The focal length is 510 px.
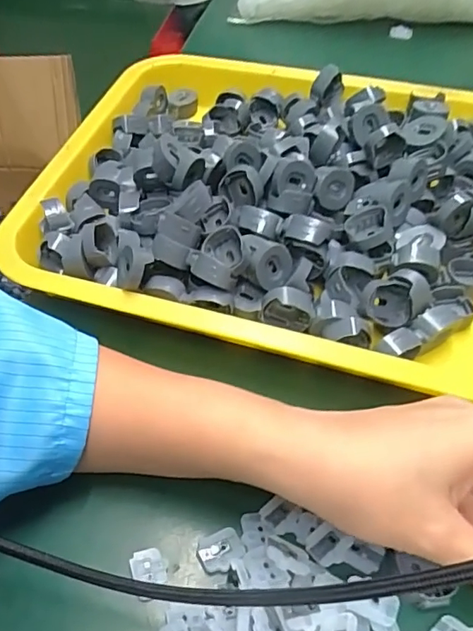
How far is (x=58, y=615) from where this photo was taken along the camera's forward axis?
212mm

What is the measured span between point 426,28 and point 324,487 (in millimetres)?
583

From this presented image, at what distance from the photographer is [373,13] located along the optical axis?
623 mm

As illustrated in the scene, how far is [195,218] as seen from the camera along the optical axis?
320 mm

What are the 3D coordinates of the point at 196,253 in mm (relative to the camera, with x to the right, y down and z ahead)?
(-27, -34, 322)

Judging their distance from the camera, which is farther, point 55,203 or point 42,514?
point 55,203

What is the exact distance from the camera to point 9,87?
1043 mm

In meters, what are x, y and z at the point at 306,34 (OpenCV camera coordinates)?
(0.066, -0.298, 0.642)

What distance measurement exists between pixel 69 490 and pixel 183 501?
2.37 inches

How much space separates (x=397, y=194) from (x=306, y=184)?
5.6 cm

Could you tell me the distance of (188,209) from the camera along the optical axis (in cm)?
31.5

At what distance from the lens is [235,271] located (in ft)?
1.024

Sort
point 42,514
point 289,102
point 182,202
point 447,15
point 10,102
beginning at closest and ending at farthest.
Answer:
point 42,514, point 182,202, point 289,102, point 447,15, point 10,102

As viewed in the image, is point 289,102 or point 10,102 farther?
point 10,102

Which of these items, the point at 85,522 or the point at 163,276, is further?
the point at 163,276

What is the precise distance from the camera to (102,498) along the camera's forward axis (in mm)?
250

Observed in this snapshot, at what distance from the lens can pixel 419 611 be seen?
230 millimetres

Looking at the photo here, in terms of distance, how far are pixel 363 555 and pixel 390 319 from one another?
0.138 metres

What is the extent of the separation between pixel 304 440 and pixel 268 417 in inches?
0.74

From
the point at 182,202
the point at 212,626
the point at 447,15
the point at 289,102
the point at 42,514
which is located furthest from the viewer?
the point at 447,15

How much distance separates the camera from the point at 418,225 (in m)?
0.362

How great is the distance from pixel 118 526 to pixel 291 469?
4.03 inches

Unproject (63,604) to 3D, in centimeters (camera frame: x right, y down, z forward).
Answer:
(-8.1, 13.7, 21.5)
